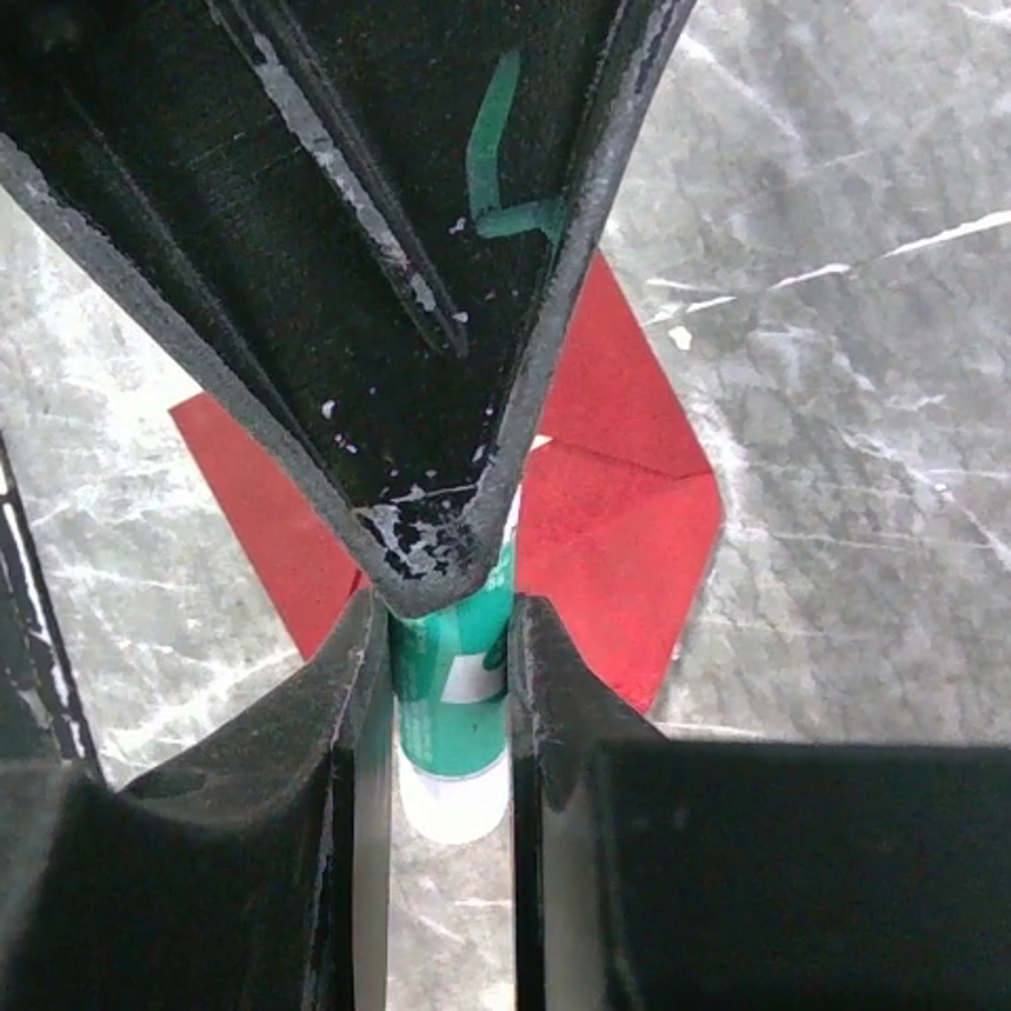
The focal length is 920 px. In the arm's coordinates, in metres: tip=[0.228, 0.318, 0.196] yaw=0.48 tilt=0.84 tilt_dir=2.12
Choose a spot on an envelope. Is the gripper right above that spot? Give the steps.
Envelope: pixel (618, 531)
Going straight down, the gripper lands at: (465, 616)
Error right in the picture ≈ 0.031 m
Error up in the picture ≈ 0.003 m
Picture right, in the arm's axes = (cos(yaw), sin(yaw)) = (cos(0.48), sin(0.48)) = (0.887, 0.462)
Picture up, in the arm's axes = (-sin(yaw), cos(yaw)) = (-0.462, 0.887)
Move = error right × picture right + error up × picture up = 0.031 × (0.887, 0.462) + 0.003 × (-0.462, 0.887) = (0.026, 0.017) m
Goal = tip + move = (0.228, 0.318) + (0.026, 0.017) = (0.254, 0.335) m
Length of the move = √(0.026² + 0.017²) = 0.031 m
Lined up (within 0.02 m)? 0.031 ≥ 0.02, so no
